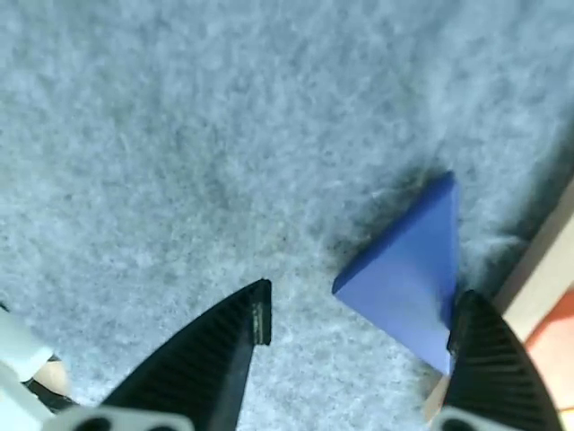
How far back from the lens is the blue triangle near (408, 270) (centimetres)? 10.8 cm, roughly.
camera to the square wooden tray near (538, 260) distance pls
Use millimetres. 101 mm.
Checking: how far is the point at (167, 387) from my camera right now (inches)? Looks like 3.2 in.
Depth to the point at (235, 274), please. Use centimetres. Close to 13.0 cm.
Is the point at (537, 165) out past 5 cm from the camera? Yep
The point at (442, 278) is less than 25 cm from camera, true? Yep
